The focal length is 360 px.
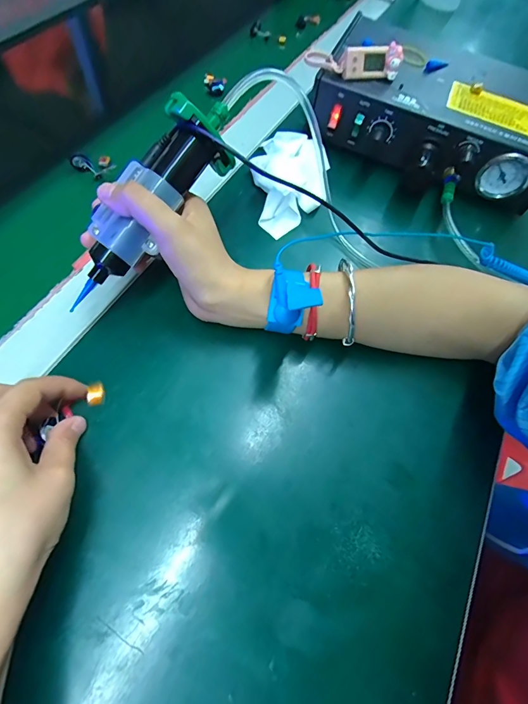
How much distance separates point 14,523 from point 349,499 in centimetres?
17.8

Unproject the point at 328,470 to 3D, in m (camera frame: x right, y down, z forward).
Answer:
(0.042, 0.077, 0.235)

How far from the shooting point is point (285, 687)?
0.603 ft

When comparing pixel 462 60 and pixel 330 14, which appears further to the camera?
pixel 330 14

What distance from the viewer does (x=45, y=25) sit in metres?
1.122

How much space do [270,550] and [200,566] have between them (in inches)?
1.62

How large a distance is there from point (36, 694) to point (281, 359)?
8.61 inches

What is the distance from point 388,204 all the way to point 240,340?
0.219 metres

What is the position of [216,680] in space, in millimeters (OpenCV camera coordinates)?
(-24, 166, 183)

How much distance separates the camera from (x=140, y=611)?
0.629 feet

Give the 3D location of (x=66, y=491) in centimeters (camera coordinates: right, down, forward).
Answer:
(-9.9, 7.0, 18.1)

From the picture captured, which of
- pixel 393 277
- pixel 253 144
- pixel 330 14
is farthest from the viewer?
pixel 330 14

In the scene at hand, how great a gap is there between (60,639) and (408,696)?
0.589 feet

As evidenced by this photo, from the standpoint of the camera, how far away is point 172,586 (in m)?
0.199

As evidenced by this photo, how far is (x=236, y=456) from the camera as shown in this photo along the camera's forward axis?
0.235 m

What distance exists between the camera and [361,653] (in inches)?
7.60

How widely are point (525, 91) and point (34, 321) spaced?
1.891ft

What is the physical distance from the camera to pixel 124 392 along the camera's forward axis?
244mm

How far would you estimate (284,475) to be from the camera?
23.3cm

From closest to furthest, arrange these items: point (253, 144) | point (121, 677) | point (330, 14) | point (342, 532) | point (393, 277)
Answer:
point (121, 677), point (342, 532), point (393, 277), point (253, 144), point (330, 14)

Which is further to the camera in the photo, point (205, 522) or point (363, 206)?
point (363, 206)

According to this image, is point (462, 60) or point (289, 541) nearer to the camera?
point (289, 541)

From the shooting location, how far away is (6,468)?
0.536 ft
